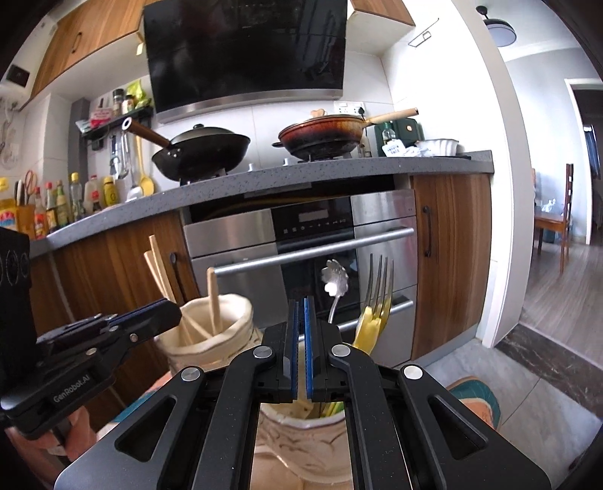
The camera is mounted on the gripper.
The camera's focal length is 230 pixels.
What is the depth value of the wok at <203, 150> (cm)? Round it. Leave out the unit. 62
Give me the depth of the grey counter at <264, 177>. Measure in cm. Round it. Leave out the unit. 46
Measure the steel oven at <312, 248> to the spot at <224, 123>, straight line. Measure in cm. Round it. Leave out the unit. 83
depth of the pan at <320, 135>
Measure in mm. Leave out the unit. 686
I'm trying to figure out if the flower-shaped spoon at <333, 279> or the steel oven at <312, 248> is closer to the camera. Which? flower-shaped spoon
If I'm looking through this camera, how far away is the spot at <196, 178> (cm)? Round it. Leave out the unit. 69
